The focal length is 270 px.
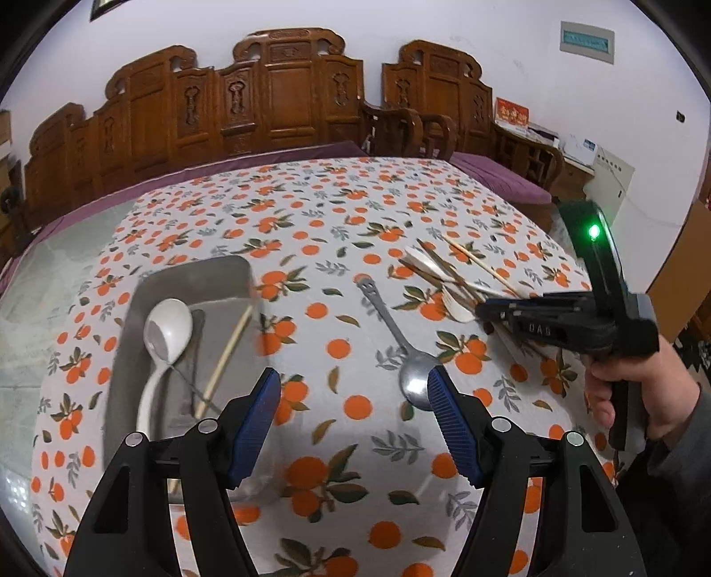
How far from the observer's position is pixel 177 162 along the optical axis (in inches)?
37.19

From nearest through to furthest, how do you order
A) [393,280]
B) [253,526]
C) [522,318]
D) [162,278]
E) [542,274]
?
[253,526] < [522,318] < [162,278] < [393,280] < [542,274]

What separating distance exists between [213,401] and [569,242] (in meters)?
1.989

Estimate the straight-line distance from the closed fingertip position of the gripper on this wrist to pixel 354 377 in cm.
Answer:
9.1

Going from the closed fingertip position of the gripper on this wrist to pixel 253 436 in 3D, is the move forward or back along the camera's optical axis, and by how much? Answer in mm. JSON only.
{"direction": "back", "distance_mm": 53}

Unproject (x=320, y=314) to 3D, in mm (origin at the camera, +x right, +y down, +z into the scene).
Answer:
(-33, 12, 263)

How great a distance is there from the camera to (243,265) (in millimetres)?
236

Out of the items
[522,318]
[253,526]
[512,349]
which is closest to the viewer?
[253,526]

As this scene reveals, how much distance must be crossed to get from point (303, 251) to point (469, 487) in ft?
0.997

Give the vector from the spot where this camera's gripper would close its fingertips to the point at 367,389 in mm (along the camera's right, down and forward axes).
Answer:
(10, 34, 80)

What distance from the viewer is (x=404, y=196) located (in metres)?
0.472

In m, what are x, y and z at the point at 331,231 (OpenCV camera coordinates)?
(-0.033, -0.099, 0.370)

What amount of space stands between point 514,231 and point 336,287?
13.89 inches

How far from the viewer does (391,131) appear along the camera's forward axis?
831mm

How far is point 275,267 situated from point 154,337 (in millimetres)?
159

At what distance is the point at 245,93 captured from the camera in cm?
89.1

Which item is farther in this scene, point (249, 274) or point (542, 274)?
point (542, 274)

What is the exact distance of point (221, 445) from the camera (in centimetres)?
6.5

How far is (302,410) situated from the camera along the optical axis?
193mm

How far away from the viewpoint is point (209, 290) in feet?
0.817

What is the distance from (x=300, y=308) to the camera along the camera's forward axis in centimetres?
26.6

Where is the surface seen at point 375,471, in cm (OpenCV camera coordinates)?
(1.4, 11.8, 16.3)

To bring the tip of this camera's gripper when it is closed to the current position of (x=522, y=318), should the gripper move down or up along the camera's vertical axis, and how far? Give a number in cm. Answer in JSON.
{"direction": "up", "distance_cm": 2.2}

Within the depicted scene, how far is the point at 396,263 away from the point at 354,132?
3.619ft

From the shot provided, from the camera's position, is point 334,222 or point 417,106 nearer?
point 334,222

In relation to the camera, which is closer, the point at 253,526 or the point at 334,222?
the point at 253,526

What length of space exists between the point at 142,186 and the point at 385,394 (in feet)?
4.242
